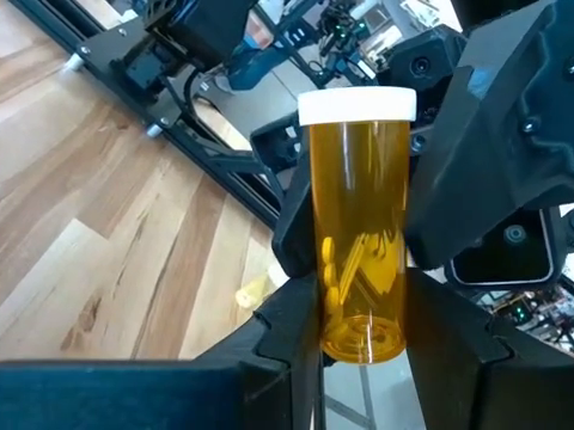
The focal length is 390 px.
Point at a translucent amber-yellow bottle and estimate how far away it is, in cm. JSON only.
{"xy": [359, 221], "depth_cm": 9.0}
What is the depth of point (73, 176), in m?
0.35
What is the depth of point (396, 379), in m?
2.73
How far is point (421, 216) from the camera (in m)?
0.09
